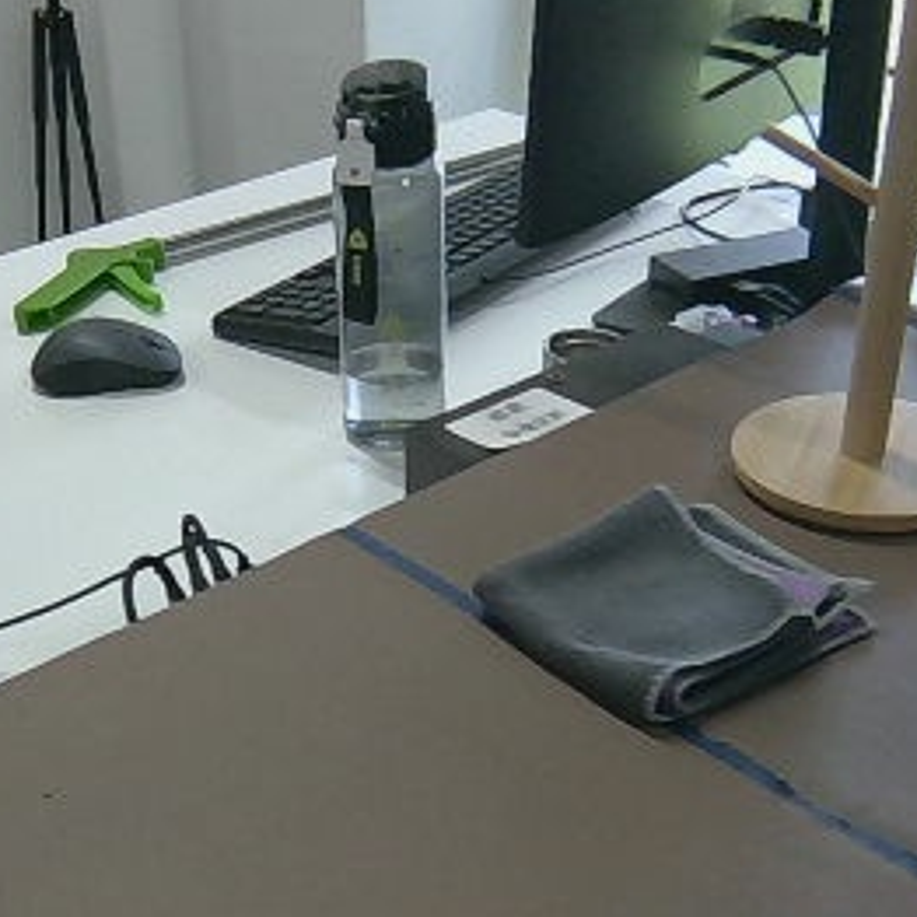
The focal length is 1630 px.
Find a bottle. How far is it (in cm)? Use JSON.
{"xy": [390, 173], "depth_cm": 97.2}
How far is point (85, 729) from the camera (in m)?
0.66
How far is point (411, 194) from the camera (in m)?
0.98
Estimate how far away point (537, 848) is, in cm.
59.6
